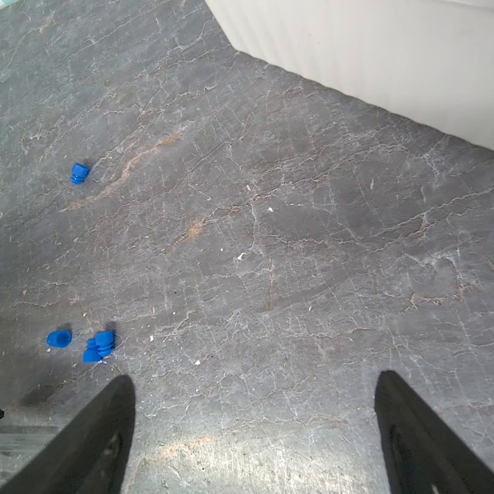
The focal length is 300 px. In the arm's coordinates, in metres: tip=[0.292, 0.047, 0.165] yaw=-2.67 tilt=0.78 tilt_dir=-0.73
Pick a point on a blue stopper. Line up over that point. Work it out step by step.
Blue stopper: pixel (78, 171)
Going straight down, the gripper lands at: (319, 347)
Error right in the image: about -0.263 m
Error up in the image: about 0.168 m
Image right, in the arm's axes = (cos(yaw), sin(yaw)) = (cos(-2.67), sin(-2.67)) = (-0.891, -0.454)
Image up, in the arm's axes = (-sin(yaw), cos(yaw)) = (0.454, -0.891)
Move = error right * image right + error up * image up = -0.263 * (-0.891, -0.454) + 0.168 * (0.454, -0.891) = (0.311, -0.030) m
Goal = tip + move = (0.292, 0.047) + (0.311, -0.030) = (0.603, 0.017) m
Distance to move = sqrt(0.311^2 + (-0.030)^2) = 0.312 m
Lined up already (within 0.02 m)? 0.312 >= 0.02, so no
